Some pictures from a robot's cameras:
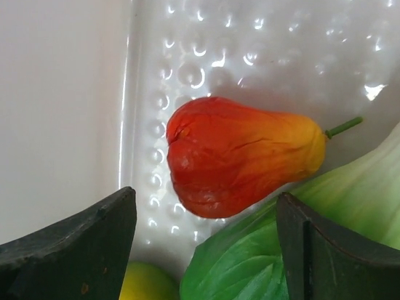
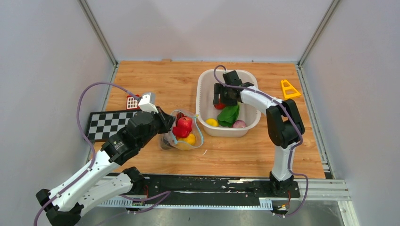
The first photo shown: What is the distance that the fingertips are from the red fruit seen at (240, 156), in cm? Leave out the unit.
2.9
